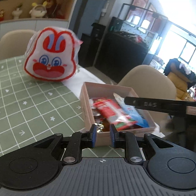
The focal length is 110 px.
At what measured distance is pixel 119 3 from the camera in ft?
5.503

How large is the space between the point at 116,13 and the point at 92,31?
665 mm

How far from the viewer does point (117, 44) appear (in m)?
1.985

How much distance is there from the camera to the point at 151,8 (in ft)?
7.632

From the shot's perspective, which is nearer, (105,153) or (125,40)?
(105,153)

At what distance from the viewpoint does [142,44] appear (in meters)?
1.720

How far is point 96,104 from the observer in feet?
1.189

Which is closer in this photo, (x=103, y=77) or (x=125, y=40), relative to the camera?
(x=125, y=40)

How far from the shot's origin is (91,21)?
90.51 inches

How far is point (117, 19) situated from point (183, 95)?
1.952m

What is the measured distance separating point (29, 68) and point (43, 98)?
131 millimetres

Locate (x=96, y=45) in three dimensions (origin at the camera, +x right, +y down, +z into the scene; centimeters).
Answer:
(-4.0, -110.7, 220.3)

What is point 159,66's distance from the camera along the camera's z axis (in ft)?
11.360

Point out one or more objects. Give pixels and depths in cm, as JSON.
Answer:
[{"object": "bare white strip", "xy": [85, 77], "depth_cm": 51.6}, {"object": "green checked tablecloth", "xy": [19, 105], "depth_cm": 28.8}, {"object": "open pale cardboard box", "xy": [87, 111], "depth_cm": 29.4}, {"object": "white-and-red rabbit-faced plastic bag", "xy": [51, 55], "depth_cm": 35.1}]

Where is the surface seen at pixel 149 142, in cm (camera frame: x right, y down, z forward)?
(3.9, 3.5, 7.5)

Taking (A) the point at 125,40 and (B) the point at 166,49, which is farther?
(B) the point at 166,49

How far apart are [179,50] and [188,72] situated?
259.9 cm

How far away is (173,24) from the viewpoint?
2961mm
